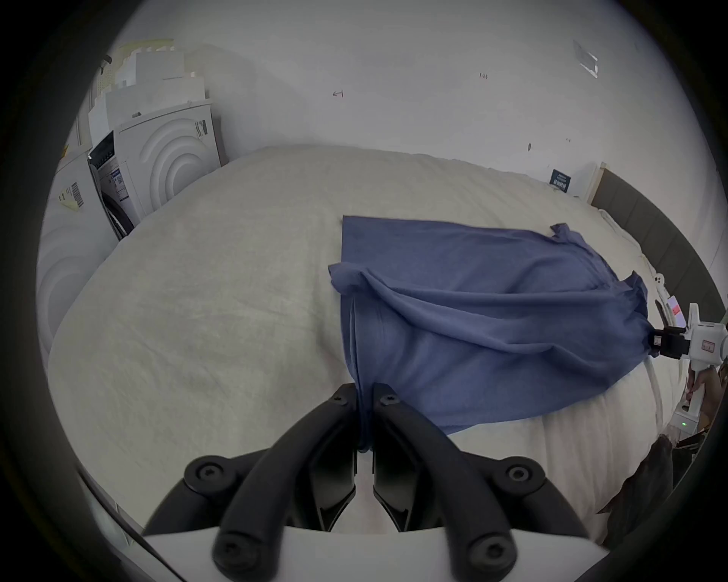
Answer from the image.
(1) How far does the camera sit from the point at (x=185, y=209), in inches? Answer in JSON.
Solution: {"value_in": 14.6}
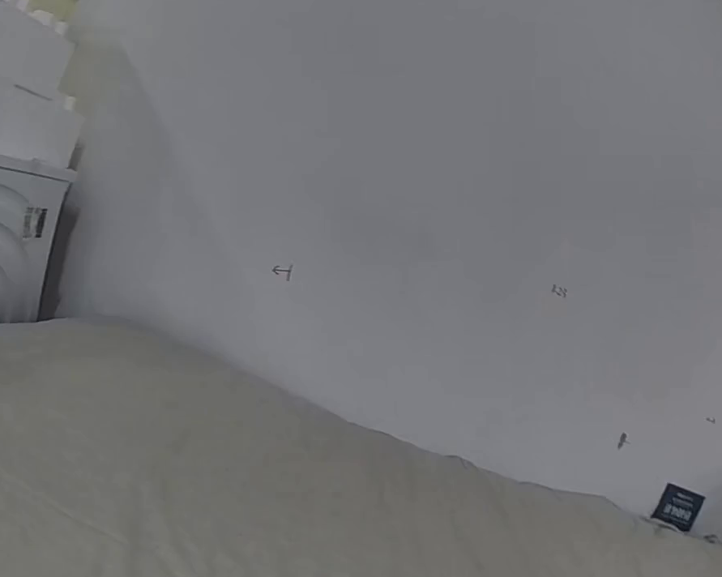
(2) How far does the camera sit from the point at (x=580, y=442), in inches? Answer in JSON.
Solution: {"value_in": 41.6}
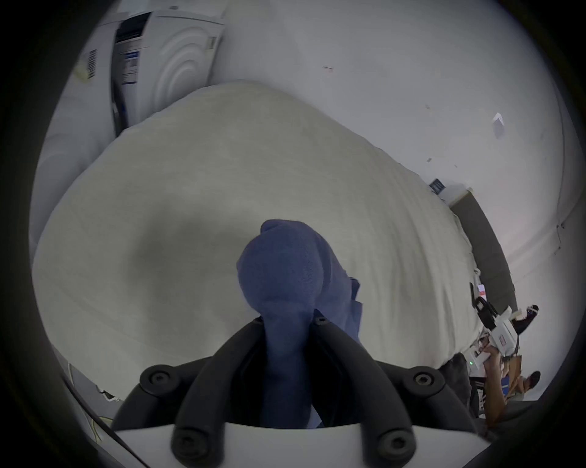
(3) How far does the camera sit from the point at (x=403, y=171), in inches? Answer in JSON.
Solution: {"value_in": 34.7}
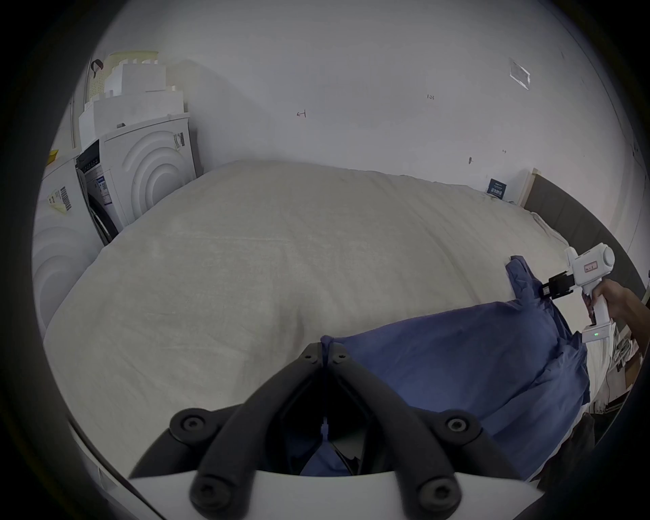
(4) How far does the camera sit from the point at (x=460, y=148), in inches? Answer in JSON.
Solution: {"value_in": 31.2}
